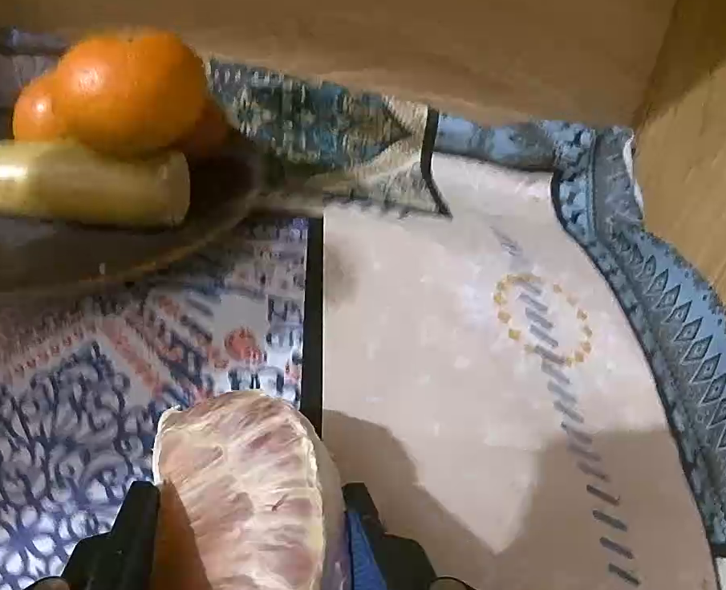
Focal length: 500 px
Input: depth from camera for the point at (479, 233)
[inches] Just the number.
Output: 10.5
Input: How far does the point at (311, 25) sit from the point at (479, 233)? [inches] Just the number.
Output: 6.9
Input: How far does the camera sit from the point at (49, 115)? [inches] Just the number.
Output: 7.5
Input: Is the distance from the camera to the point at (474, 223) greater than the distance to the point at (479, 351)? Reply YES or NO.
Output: YES
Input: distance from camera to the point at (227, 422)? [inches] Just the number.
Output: 4.4
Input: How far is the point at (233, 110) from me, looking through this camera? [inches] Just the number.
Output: 12.1
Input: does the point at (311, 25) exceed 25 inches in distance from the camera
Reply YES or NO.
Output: NO
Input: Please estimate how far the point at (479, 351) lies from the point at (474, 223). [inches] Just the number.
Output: 4.1
